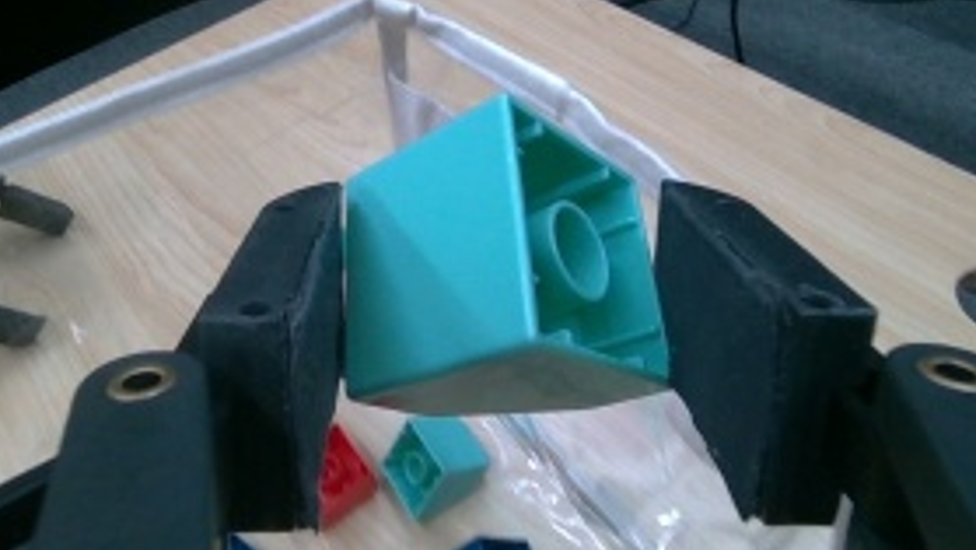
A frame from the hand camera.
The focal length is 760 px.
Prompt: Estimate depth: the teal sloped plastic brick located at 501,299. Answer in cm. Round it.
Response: The depth is 8 cm.

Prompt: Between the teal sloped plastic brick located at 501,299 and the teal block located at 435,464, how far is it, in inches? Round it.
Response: Just about 11 in.

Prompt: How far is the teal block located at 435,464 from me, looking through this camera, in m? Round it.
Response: It's roughly 0.33 m from the lens.

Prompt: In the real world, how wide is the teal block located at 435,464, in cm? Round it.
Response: My estimate is 4 cm.

